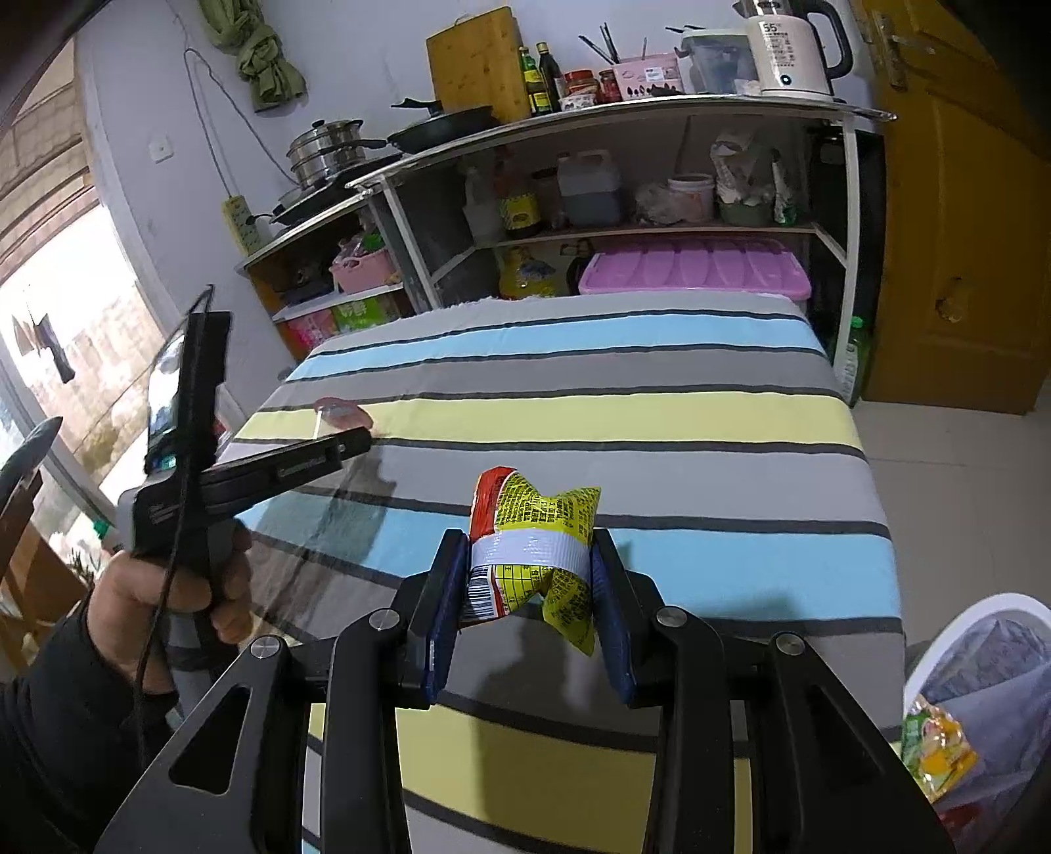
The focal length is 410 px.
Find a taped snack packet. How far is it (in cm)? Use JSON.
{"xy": [534, 558], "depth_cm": 9.7}
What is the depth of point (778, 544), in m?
0.15
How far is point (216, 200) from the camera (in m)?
0.87
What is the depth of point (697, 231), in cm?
92.4
